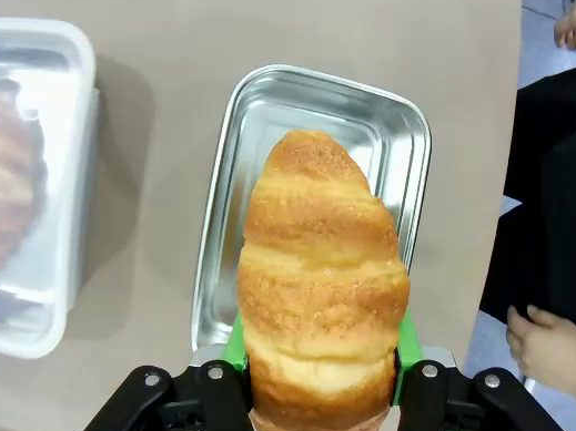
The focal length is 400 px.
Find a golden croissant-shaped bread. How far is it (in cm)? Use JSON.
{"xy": [322, 276], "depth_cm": 10.2}
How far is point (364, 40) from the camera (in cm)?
28.3
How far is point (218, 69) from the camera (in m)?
0.26
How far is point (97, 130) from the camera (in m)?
0.23
